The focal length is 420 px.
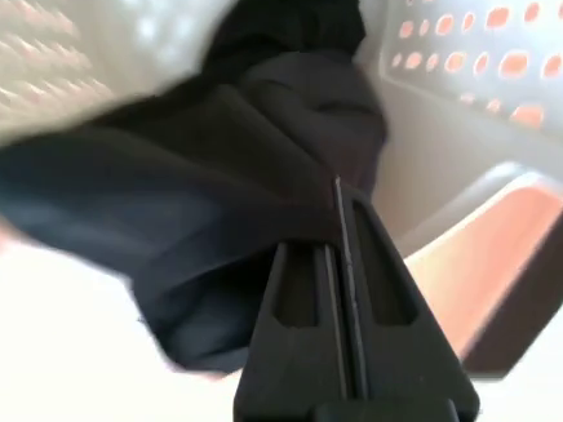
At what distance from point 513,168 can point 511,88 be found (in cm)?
6.6

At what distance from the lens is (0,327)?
1.657 feet

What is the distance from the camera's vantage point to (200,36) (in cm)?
42.0

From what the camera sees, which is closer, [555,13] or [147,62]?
[555,13]

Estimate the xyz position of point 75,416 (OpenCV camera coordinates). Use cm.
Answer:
(-27.5, 27.5, 56.2)

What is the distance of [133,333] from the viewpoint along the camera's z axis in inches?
20.93

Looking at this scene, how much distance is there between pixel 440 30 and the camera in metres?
0.353

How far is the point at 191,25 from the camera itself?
41.6cm

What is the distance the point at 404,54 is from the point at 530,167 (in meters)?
0.200

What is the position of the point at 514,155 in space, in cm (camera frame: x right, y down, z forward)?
(14.8, -3.5, 25.7)

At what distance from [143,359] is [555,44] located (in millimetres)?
548

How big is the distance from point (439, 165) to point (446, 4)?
0.156 meters

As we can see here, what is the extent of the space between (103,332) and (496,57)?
513 mm

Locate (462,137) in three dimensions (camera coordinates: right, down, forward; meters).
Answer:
(0.132, -0.054, 0.297)

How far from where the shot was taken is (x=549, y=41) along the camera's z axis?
0.831 feet

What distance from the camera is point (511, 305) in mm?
555

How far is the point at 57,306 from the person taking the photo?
0.505 meters

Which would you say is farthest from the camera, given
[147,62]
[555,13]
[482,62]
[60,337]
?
[60,337]

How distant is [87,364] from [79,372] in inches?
0.61

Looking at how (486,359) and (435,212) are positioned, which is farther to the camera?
(486,359)

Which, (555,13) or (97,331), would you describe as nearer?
(555,13)

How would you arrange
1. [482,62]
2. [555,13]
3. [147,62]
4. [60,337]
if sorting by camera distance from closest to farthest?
[555,13]
[482,62]
[147,62]
[60,337]

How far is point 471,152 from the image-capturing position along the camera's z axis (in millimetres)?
282
